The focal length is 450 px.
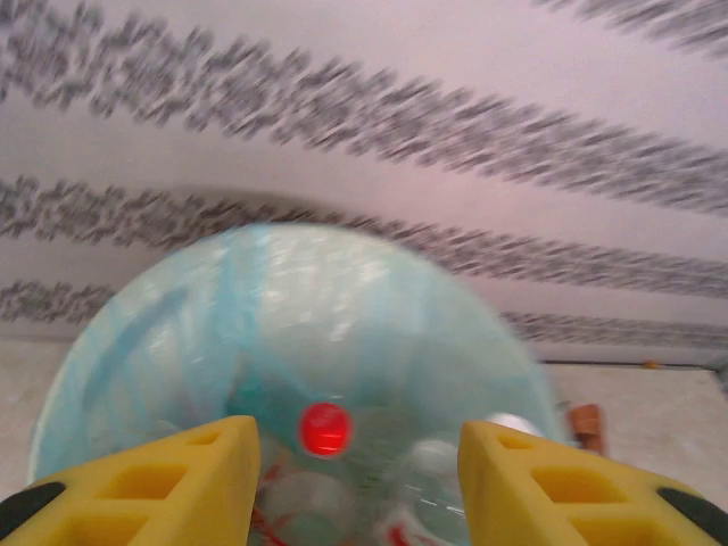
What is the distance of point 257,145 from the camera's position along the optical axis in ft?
1.099

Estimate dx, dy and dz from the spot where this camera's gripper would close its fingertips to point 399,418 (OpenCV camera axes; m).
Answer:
(0.034, 0.080, 0.268)

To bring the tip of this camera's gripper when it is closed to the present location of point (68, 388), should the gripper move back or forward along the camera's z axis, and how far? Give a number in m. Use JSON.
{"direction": "forward", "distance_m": 0.115}

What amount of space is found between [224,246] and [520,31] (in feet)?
0.779

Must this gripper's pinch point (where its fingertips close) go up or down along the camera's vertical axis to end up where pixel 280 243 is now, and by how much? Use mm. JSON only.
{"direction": "up", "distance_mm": 55}

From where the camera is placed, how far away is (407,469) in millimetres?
289

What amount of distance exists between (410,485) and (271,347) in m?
0.141

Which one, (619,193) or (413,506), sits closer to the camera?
(413,506)

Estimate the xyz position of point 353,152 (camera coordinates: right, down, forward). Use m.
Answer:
(-0.003, -0.097, 0.352)

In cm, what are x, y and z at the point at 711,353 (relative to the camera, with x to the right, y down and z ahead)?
(62.4, 13.4, 77.7)

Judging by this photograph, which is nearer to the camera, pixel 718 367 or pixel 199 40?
pixel 199 40

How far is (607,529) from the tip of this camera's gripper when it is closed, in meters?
0.048

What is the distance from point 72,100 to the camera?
0.289 m

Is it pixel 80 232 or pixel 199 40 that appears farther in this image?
pixel 80 232

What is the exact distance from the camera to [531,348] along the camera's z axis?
672 millimetres

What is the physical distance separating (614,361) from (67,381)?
793 mm

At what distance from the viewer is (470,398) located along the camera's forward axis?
29.9 centimetres

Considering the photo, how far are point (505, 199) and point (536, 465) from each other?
377mm

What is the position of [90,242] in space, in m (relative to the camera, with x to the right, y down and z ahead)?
(-0.233, -0.030, 0.390)

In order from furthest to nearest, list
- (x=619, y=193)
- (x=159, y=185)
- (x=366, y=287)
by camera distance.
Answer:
(x=619, y=193), (x=159, y=185), (x=366, y=287)

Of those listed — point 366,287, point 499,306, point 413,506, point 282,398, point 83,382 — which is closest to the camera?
point 83,382

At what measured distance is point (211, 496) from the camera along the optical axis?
0.066 metres

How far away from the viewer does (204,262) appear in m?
0.271

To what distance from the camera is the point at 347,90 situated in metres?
0.310

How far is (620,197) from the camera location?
43.3 centimetres

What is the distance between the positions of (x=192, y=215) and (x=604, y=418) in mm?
626

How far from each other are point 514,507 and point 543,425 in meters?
0.216
